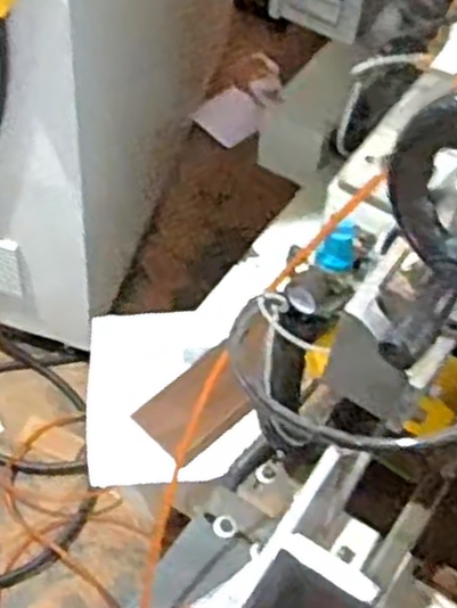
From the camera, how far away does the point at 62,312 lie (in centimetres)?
154.9

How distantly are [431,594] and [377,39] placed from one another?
0.78m

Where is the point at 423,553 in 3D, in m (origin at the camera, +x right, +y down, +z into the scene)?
(0.278, 0.362, 1.256)

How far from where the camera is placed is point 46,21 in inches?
42.04

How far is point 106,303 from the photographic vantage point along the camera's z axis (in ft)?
5.23

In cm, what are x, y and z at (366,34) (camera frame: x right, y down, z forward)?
(18.3, -36.2, 124.5)

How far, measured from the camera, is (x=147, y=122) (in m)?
1.59

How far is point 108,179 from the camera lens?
1386 mm

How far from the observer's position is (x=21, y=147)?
4.142ft

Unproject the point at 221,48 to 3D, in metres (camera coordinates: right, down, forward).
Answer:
(-0.023, -0.603, 2.145)

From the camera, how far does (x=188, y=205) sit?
1.84 metres

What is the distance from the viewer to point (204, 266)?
1863 millimetres

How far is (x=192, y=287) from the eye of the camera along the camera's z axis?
1.85 m
